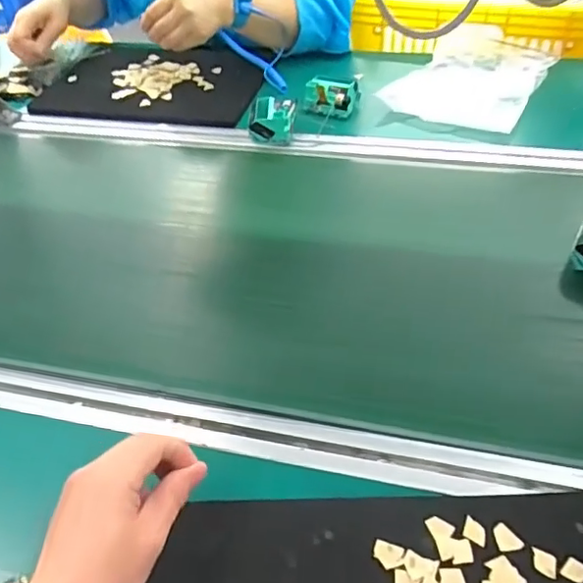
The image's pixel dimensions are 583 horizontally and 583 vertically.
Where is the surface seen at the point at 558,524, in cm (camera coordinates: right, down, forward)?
(17.8, 15.5, 37.1)

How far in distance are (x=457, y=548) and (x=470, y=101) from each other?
64.8 centimetres

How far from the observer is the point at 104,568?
1.020 feet

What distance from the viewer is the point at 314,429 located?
0.476 meters

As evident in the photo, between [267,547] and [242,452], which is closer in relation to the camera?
[267,547]

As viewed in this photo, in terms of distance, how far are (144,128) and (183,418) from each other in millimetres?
511

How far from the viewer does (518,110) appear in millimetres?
782

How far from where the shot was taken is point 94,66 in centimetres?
95.7

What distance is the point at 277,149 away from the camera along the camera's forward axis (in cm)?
76.8

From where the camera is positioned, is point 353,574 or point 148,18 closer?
point 353,574

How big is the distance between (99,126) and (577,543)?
2.601 feet

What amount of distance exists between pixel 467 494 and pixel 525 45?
85.4 centimetres

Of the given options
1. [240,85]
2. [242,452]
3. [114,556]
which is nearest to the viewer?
[114,556]

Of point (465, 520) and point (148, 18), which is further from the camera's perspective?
point (148, 18)

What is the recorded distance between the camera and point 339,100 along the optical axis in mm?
788

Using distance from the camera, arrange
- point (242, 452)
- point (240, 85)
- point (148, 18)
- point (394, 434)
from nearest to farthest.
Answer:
point (242, 452) < point (394, 434) < point (148, 18) < point (240, 85)

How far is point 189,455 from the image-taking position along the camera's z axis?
373 millimetres

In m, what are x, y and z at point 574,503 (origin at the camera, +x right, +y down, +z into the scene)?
(0.194, 0.145, 0.381)

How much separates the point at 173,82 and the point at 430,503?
762 mm

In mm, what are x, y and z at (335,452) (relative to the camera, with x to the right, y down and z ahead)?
(35, 129, 444)

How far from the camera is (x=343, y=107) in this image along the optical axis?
2.592 ft

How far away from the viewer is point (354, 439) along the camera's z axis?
0.465 meters

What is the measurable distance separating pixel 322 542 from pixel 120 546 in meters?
0.135
